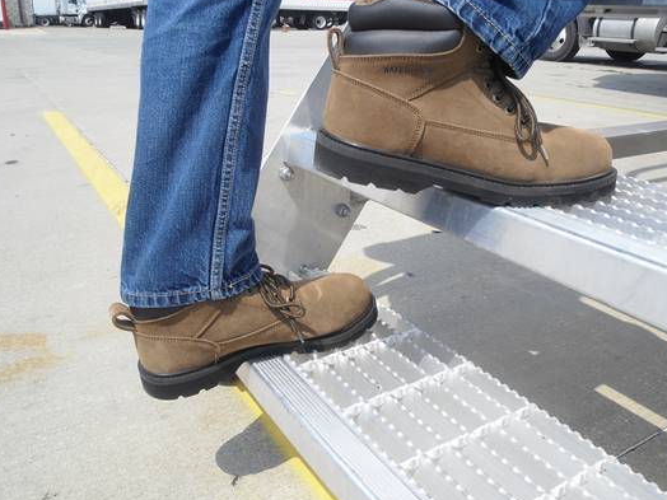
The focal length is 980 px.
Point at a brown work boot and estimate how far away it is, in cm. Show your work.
Location: (443, 113)
Edge pixels: (329, 47), (606, 192)
Apparent size = sqrt((606 - 329)**2 + (192 - 47)**2) = 313 px
Actual size ~ 34.7 cm
Depth = focal length * actual size / apparent size = 980 * 34.7 / 313 = 108.6 cm
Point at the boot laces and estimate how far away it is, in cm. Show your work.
Location: (516, 108)
Edge pixels: (489, 59), (546, 163)
Apparent size = sqrt((546 - 489)**2 + (163 - 59)**2) = 119 px
Actual size ~ 13.4 cm
Depth = focal length * actual size / apparent size = 980 * 13.4 / 119 = 110.4 cm
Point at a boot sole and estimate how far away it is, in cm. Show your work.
Location: (444, 176)
Edge pixels: (315, 158), (612, 191)
Apparent size = sqrt((612 - 315)**2 + (191 - 158)**2) = 299 px
Actual size ~ 33.6 cm
Depth = focal length * actual size / apparent size = 980 * 33.6 / 299 = 110.1 cm
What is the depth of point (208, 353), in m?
1.125
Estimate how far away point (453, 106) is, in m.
1.080
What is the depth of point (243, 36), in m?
1.072
